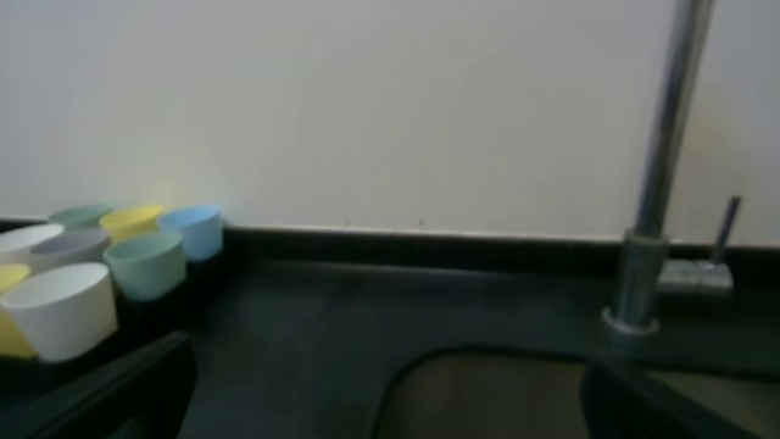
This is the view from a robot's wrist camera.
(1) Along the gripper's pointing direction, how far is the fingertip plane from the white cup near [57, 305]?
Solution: 18.8 centimetres
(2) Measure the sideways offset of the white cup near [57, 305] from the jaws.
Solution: 28.4 centimetres to the left
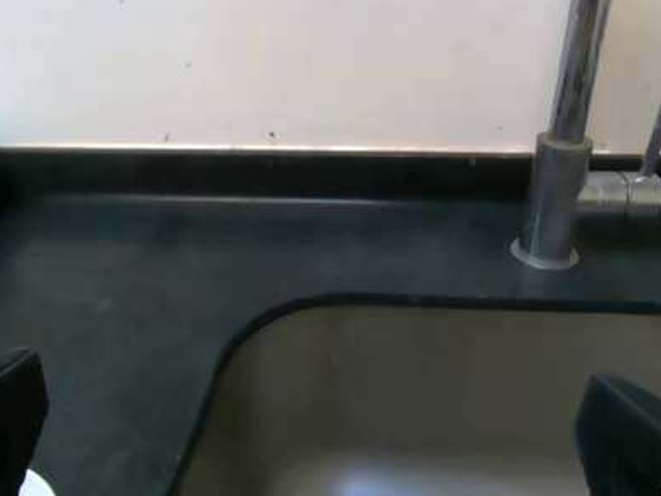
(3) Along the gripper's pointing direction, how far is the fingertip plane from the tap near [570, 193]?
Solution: 26.9 centimetres
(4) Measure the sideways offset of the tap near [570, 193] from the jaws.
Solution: 17.4 centimetres to the right
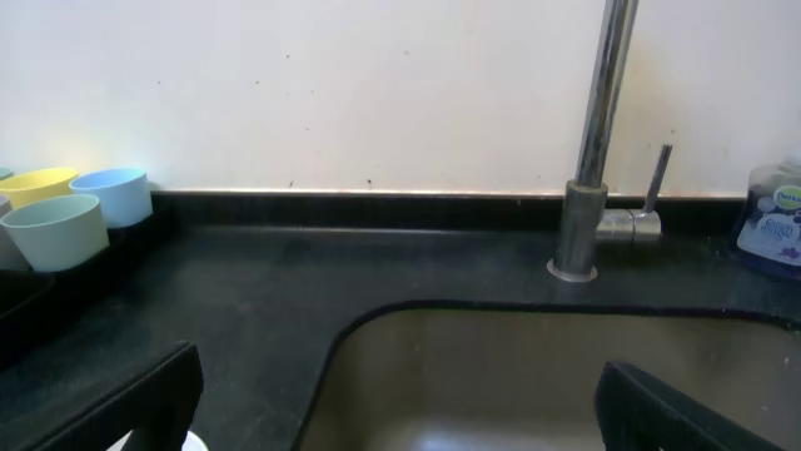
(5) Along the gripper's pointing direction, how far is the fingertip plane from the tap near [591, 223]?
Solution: 26.9 centimetres
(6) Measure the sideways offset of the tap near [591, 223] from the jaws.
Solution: 17.3 centimetres to the right
